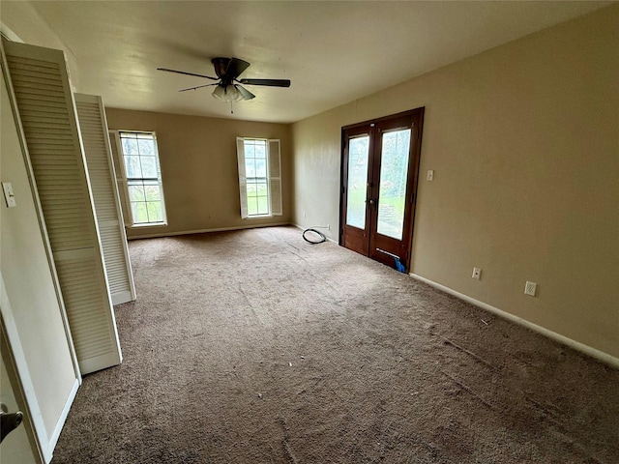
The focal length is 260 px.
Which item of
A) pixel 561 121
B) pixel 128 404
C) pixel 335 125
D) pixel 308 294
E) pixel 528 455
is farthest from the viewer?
pixel 335 125

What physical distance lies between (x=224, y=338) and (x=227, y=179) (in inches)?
171

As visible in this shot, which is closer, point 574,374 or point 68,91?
point 68,91

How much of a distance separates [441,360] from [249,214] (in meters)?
5.20

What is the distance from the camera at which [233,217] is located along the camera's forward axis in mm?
6062

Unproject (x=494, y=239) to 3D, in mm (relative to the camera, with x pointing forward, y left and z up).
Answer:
(2471, -1764, -69)

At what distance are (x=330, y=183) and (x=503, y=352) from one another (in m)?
3.60

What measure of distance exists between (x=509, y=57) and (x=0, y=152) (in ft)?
11.2

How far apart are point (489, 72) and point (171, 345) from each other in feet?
11.8

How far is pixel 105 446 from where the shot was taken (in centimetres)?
131

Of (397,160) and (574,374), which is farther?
(397,160)

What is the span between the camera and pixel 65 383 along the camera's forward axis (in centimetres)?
150

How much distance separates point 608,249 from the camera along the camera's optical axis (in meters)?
1.83

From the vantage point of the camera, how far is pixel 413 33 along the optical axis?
2.08m

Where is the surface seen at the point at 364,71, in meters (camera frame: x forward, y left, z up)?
(2.86, -0.60, 1.77)

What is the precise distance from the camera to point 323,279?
3.33 m

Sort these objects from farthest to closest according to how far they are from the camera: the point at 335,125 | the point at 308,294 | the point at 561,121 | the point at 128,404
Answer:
the point at 335,125
the point at 308,294
the point at 561,121
the point at 128,404

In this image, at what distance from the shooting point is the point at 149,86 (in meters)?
3.44

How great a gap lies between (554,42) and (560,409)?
2.52 m

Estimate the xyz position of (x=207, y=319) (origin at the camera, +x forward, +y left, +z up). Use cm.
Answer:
(244, 96, -82)

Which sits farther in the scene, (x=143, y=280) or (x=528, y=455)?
(x=143, y=280)

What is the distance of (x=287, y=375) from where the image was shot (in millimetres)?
1771

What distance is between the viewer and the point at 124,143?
16.0 ft
